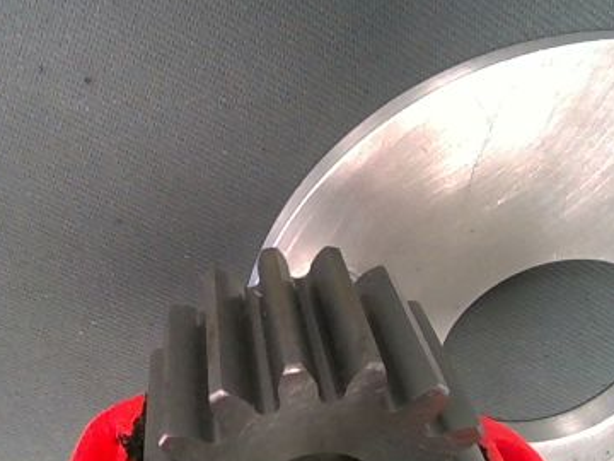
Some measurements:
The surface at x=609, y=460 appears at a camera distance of 17 centimetres.
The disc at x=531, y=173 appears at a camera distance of 13 centimetres.
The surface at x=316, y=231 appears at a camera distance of 13 centimetres.
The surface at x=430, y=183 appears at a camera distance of 13 centimetres.
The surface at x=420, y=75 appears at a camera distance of 13 centimetres.
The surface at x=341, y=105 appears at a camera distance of 13 centimetres.
